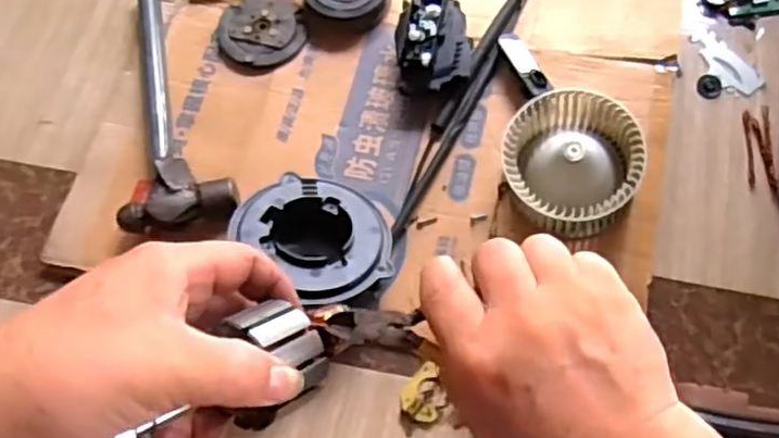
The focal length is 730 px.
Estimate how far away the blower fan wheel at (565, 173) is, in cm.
77.0
